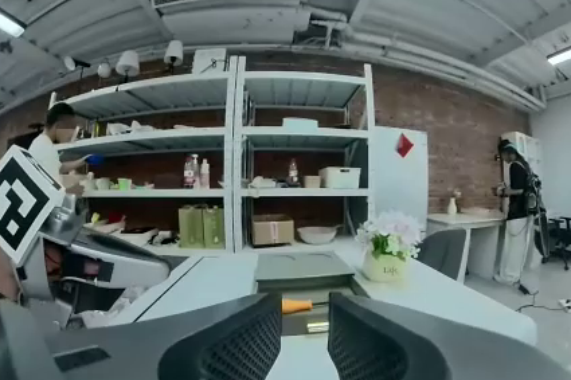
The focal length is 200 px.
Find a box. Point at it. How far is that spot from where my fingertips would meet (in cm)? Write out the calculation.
Where the fingertips would meet: pixel (291, 291), depth ≈ 10.7 cm
Box: pixel (270, 230), depth ≈ 135.2 cm
Ahead = object depth − fingertip depth = 135.2 − 10.7 = 124.5 cm
Right of the fingertips ≈ -21.9 cm
Down from the fingertips ≈ 17.8 cm
Total distance = √(ahead² + right² + down²) = √(124.5² + (-21.9)² + 17.8²) = 127.7 cm
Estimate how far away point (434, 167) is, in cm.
218.6
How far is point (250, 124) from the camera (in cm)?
181.3
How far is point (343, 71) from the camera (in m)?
2.018
